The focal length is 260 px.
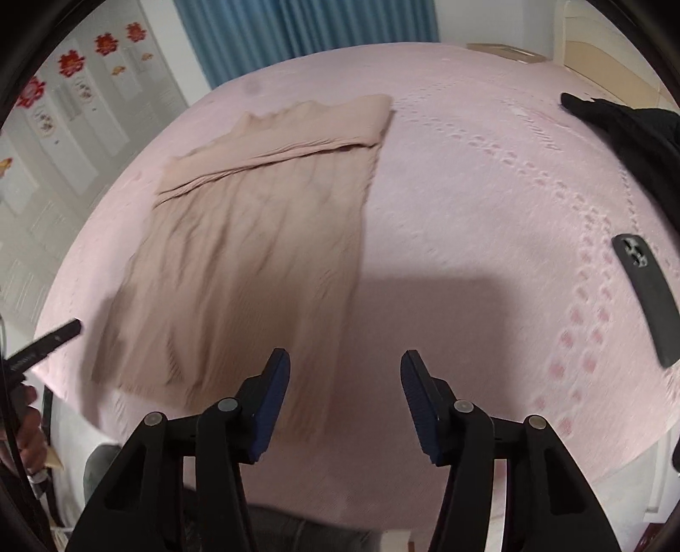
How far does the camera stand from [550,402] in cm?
11.3

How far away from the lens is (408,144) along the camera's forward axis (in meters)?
0.28

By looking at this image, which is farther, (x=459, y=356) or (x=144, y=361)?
(x=144, y=361)

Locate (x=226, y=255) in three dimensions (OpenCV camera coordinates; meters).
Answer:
(-0.108, -0.030, 0.220)

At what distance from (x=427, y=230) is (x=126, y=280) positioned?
1.236 ft

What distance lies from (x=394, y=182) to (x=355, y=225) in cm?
7.3

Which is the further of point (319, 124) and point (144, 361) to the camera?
point (319, 124)

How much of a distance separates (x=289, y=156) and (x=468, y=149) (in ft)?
0.71

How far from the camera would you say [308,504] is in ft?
0.38

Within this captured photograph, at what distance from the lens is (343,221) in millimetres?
217

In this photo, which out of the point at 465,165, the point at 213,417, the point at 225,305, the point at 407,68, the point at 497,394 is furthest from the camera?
the point at 407,68

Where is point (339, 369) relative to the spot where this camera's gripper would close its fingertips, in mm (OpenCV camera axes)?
(-5, 14, 28)

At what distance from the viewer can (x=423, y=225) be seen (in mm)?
206

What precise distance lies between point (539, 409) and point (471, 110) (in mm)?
436

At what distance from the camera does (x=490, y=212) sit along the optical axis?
201 mm

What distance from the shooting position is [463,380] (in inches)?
5.41

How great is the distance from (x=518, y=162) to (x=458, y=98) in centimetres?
23.3

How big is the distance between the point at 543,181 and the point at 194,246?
0.40 meters

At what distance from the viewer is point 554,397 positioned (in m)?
0.11

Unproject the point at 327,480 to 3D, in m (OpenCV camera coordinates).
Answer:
(-0.010, 0.111, 0.122)

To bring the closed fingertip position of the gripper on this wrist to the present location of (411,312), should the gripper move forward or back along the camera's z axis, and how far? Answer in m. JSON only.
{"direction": "forward", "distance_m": 0.040}

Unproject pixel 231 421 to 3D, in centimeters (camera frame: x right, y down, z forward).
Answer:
(-3.3, 3.9, 6.4)

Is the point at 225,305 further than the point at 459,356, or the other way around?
the point at 225,305

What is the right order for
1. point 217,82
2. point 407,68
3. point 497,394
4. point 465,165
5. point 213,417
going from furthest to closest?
point 217,82 → point 407,68 → point 465,165 → point 497,394 → point 213,417

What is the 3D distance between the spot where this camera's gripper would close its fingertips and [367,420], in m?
0.04

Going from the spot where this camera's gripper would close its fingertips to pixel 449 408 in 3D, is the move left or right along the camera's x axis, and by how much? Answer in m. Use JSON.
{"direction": "right", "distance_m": 0.033}

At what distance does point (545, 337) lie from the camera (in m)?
0.14
